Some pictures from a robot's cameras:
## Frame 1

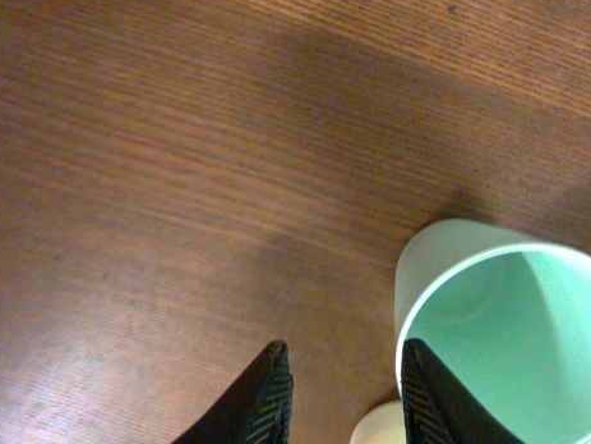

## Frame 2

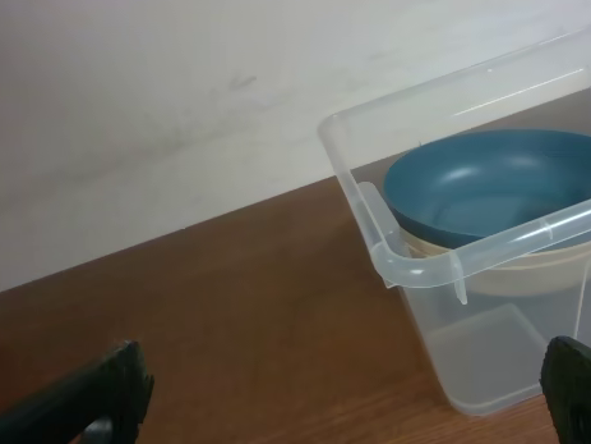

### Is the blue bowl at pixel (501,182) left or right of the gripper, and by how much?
Right: 15.0cm.

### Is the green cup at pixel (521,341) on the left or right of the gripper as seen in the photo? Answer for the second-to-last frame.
Right.

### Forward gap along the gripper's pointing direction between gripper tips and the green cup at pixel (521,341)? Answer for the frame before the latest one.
Approximately 6.3cm.

